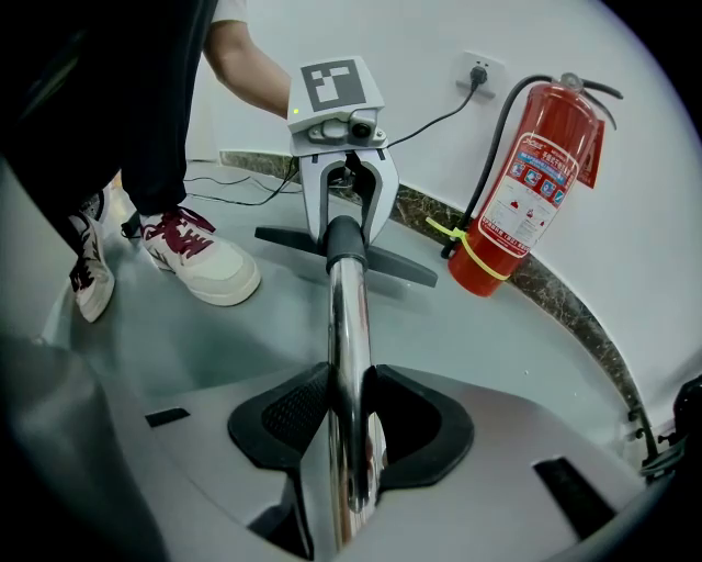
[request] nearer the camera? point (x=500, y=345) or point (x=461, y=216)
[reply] point (x=500, y=345)
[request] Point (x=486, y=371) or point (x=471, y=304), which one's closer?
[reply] point (x=486, y=371)
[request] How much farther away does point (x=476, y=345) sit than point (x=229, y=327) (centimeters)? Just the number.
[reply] 3.9
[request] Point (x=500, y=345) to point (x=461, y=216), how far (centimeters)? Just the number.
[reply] 30.8
